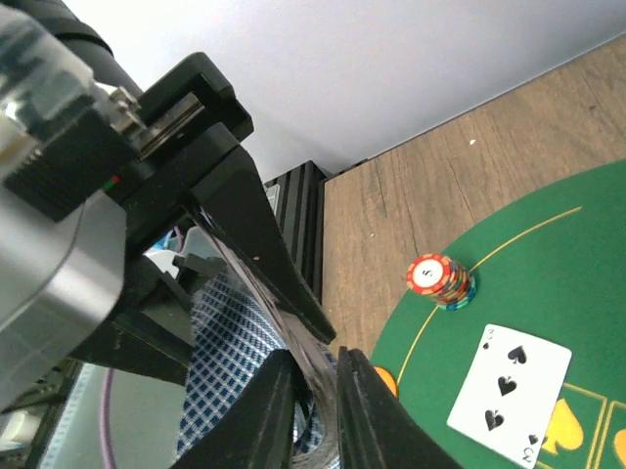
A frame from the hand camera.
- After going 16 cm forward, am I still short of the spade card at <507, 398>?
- No.
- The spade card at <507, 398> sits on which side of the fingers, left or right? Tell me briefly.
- With the gripper as reference, the spade card at <507, 398> sits to the right.
